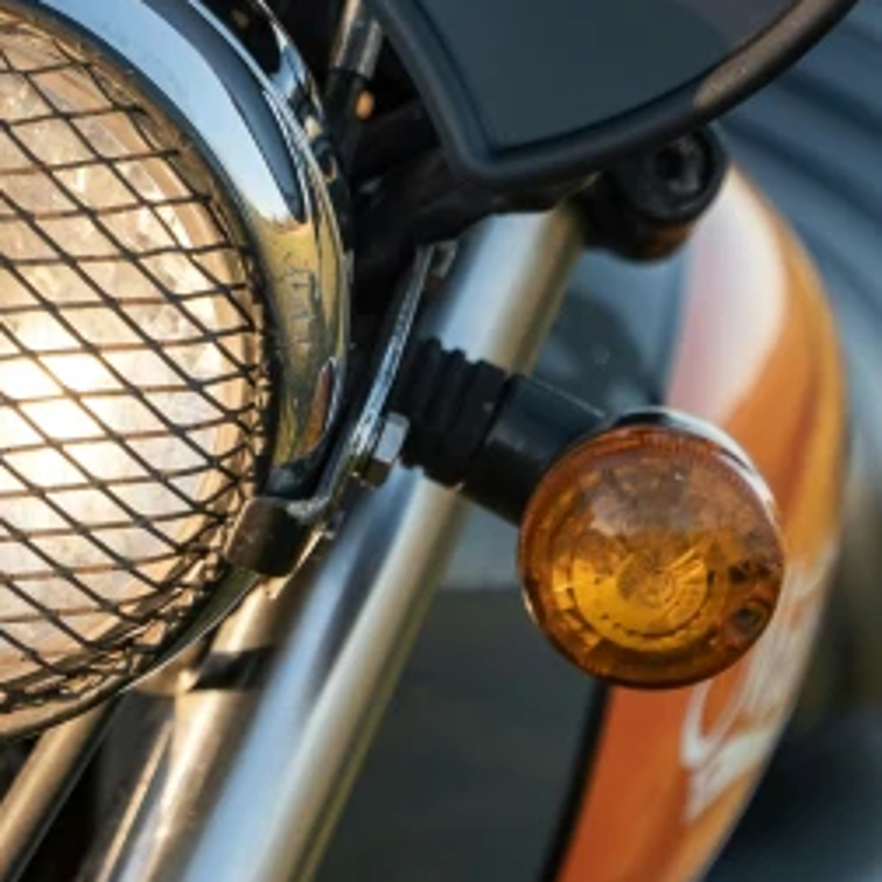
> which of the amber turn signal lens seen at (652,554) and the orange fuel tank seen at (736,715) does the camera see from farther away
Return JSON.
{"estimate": "orange fuel tank"}
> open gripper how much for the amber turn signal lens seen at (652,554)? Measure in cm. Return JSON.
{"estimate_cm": 5.9}
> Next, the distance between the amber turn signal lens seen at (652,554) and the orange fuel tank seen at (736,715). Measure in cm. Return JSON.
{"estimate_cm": 33.9}
